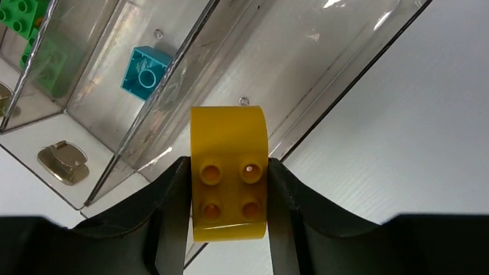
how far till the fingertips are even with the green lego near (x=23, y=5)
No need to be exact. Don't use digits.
Thirteen centimetres.

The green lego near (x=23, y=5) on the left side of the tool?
Yes.

